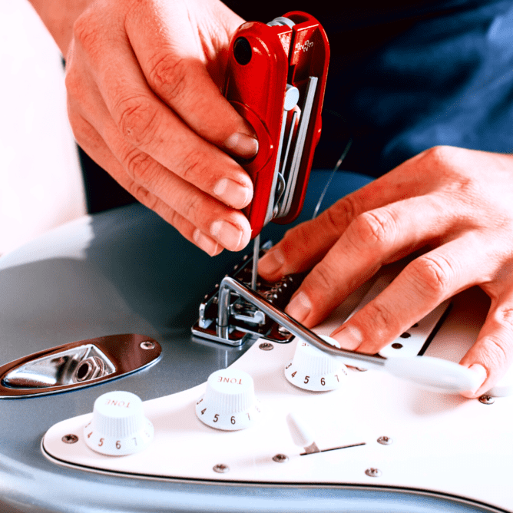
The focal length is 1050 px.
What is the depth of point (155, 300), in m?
0.529
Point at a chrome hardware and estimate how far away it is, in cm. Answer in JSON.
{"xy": [70, 366], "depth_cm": 47.2}
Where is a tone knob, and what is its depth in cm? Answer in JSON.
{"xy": [118, 425], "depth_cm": 40.7}
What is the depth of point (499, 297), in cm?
49.2
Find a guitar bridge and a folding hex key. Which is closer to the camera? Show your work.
Guitar bridge: pixel (245, 310), depth ~ 49.5 cm
Folding hex key: pixel (279, 108), depth ~ 43.2 cm
Comparison: 43.2 < 49.5
Closer to the camera: folding hex key
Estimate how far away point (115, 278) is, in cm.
54.9
